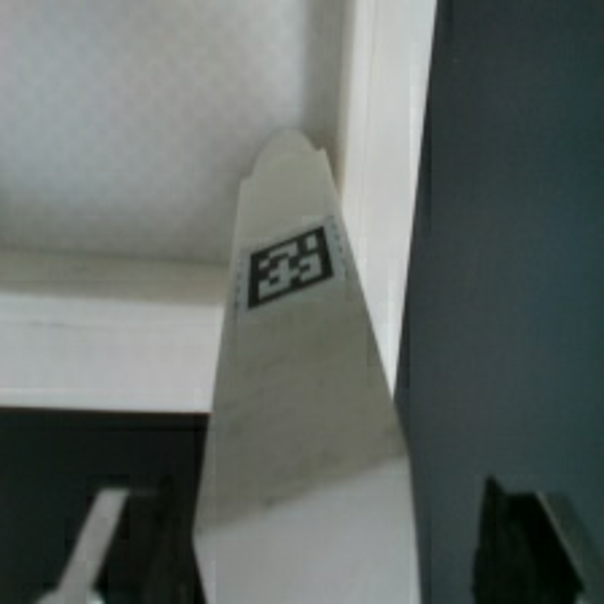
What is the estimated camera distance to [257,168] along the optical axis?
16.8 cm

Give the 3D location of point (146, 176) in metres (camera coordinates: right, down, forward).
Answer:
(-0.067, -0.029, 0.179)

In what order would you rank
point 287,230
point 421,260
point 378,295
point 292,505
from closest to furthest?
point 292,505 < point 287,230 < point 378,295 < point 421,260

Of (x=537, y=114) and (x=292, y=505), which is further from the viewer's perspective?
(x=537, y=114)

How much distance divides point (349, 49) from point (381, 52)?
0.013 meters

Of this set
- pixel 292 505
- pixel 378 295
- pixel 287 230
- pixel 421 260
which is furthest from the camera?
pixel 421 260

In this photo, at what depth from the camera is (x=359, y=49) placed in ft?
0.493

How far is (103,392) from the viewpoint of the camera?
17.1 centimetres

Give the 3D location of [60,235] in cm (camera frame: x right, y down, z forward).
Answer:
(-10.4, -1.5, 18.1)

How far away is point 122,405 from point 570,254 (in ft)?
0.687

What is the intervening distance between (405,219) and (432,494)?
10.7cm

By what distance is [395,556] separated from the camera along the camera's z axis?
0.069 m

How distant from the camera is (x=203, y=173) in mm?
181

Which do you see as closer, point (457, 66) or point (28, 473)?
point (457, 66)

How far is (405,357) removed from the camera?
0.697 ft

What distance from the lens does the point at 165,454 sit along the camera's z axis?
0.694 feet

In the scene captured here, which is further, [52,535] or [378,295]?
[52,535]

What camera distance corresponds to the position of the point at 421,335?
0.210 meters

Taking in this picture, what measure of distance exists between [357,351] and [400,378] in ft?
0.461

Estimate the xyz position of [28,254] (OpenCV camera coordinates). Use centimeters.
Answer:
(-11.6, -1.0, 17.8)

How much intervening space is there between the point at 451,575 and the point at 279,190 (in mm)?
179

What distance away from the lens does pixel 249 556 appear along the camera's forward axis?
67 mm

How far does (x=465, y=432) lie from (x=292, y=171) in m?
0.133
